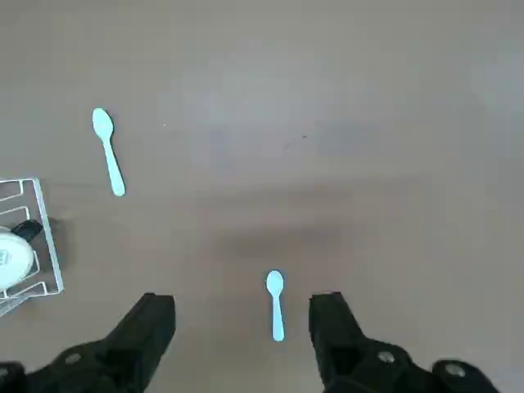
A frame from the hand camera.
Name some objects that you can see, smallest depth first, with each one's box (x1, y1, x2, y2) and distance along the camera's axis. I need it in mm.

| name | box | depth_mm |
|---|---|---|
| white round object | [0, 231, 34, 290] | 488 |
| light blue spoon | [93, 108, 125, 196] | 562 |
| white wire rack | [0, 178, 63, 317] | 587 |
| light blue spoon | [266, 270, 284, 341] | 626 |

